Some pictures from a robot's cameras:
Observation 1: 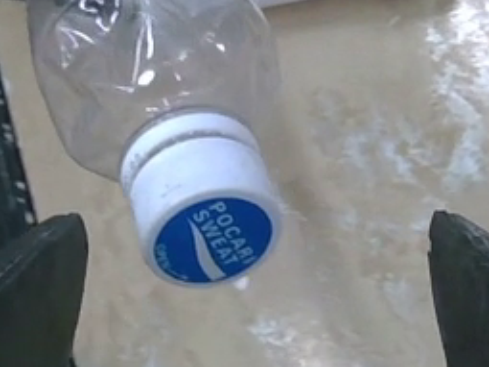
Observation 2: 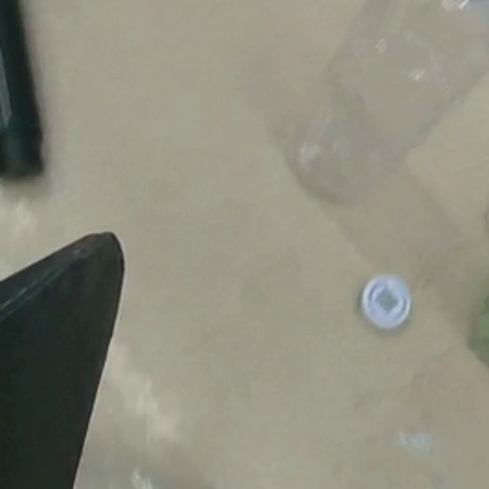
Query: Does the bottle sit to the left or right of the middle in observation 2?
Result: Right.
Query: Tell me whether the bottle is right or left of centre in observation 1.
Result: Left.
